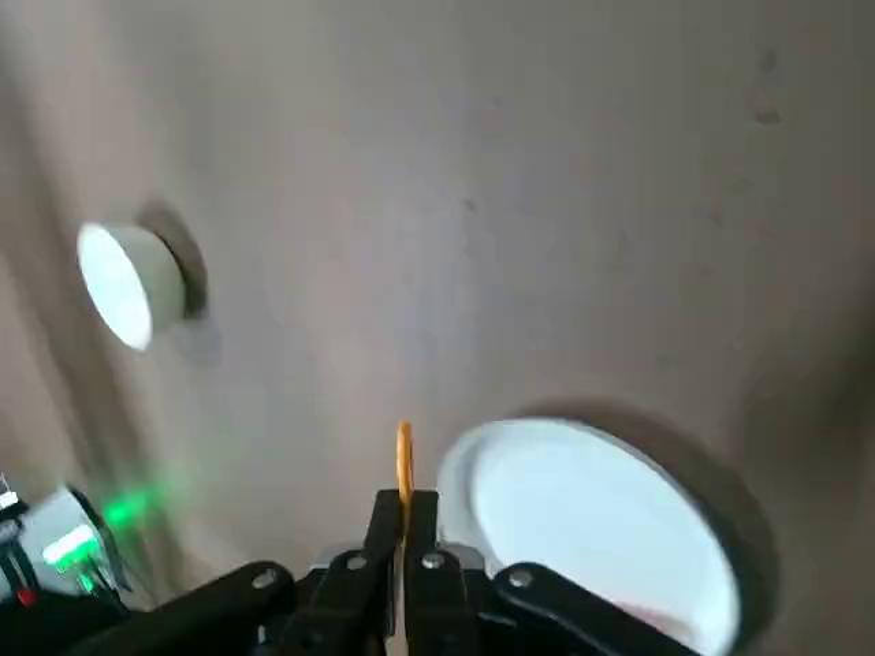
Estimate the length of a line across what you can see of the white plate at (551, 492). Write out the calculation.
Real size ≈ 17.5 cm
Opposite edges: (443, 464), (732, 573)
Size in pixels = sqrt((732 - 443)^2 + (573 - 464)^2) = 309 px
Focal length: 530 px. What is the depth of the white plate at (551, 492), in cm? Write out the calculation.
Distance from the camera = focal length * real size / size in pixels = 530 * 17.5 / 309 = 30.0 cm
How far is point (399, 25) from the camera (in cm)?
28.0
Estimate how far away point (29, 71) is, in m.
0.540
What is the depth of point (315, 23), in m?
0.311
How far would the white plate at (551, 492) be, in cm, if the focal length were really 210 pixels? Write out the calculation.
Distance from the camera = focal length * real size / size in pixels = 210 * 17.5 / 309 = 11.9 cm
